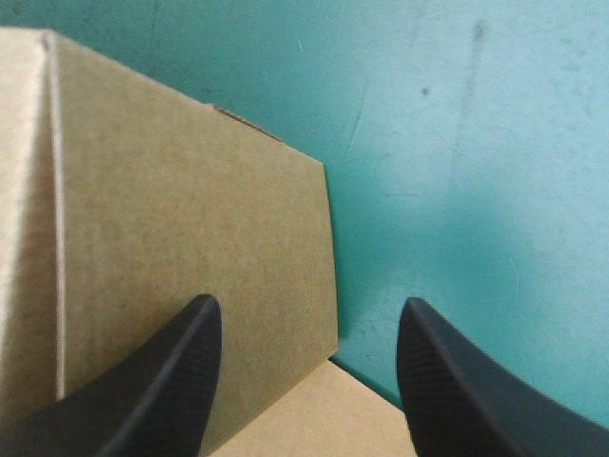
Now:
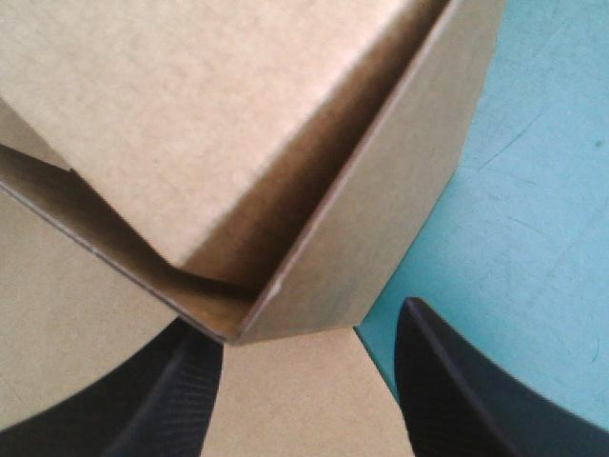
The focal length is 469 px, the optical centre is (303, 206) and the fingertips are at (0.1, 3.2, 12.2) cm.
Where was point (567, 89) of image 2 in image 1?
[377, 57]
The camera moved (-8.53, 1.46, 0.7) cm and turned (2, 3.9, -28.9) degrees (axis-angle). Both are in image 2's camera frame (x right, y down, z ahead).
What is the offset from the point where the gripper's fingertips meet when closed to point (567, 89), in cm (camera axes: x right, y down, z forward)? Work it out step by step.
Same point in image 1: (377, 57)
Lens distortion: small
With the camera's turn undone = (377, 57) rotated by (-2, -3.9, 28.9) degrees = (403, 121)
Disparity in x = 403 - 567 = -164 px
Pixels from centre = 403 - 303 = 100 px
Depth = (focal length · move right - pixels from centre · move ahead) / disparity = (469 · (-8.53) - 100 · 0.7) / (-164) = (-4000.57 - 70) / (-164) = -4070.57 / (-164) = 24.8 cm
Right of the camera ≈ 13.8 cm
Down from the camera ≈ -6.1 cm
Offset = (right, down, depth) - fingertips = (13.8, -6.1, 24.8) - (0.1, 3.2, 12.2) = (13.7, -9.3, 12.6) cm
Is that point where the fingertips would close? no
